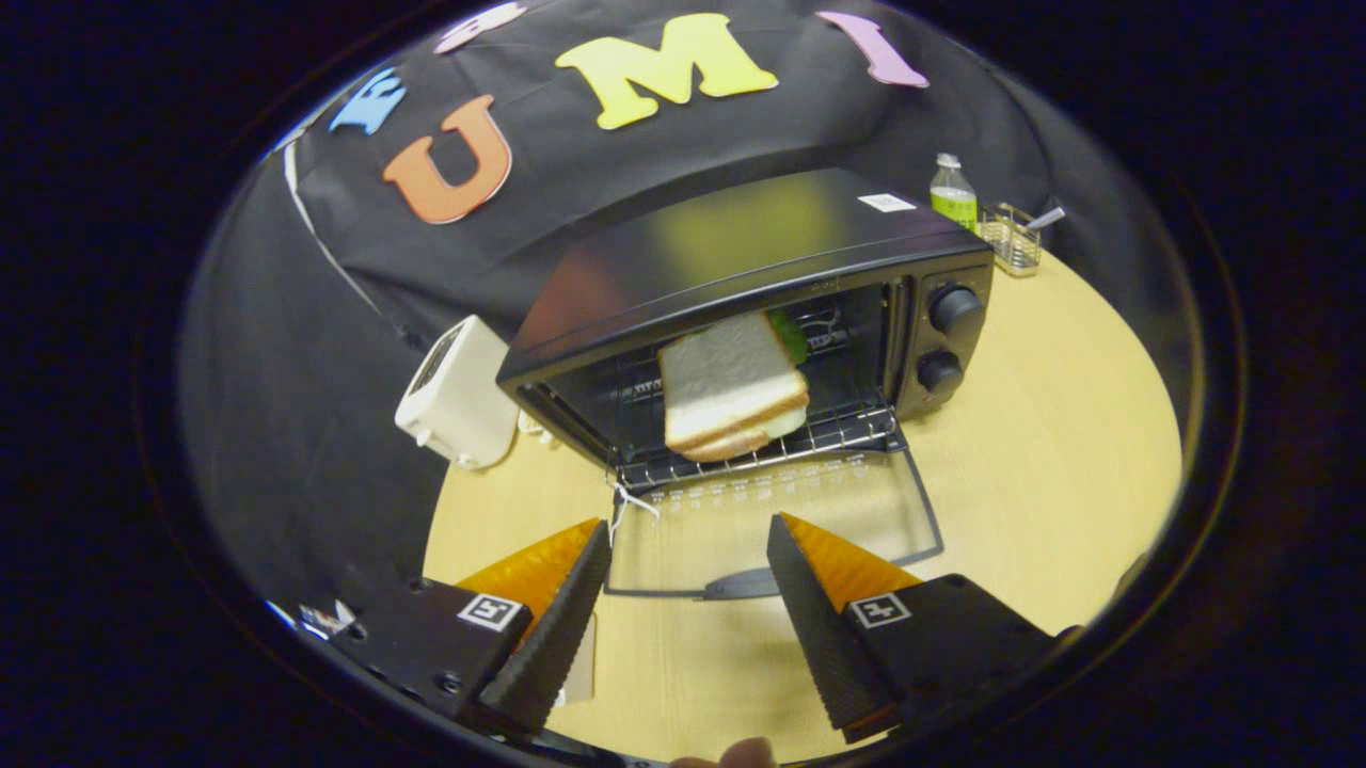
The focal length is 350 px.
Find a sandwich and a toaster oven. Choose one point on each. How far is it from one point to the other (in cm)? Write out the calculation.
Sandwich: at (733, 389), depth ≈ 22.5 cm
Toaster oven: at (747, 267), depth ≈ 19.3 cm
Difference in the image plane ≈ 8.4 cm
Depth difference = 22.5 − 19.3 = 3.2 cm
Distance = √(difference in the image plane² + depth difference²) = √(8.4² + 3.2²) = 9.0 cm
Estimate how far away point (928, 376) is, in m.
0.21
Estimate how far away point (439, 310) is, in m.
0.68
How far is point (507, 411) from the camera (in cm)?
45.3
